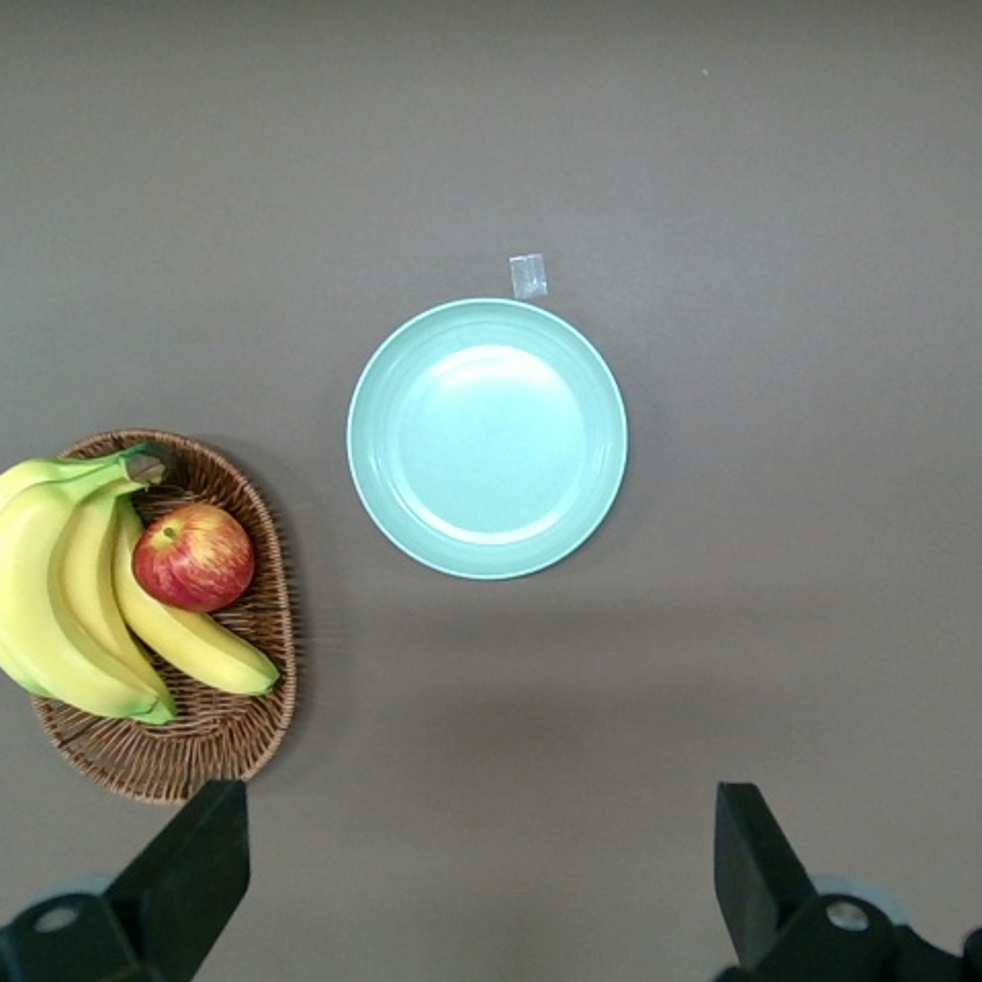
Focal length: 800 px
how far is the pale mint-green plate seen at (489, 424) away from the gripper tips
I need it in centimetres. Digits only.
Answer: 42.6
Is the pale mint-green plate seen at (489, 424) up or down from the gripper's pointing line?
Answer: up
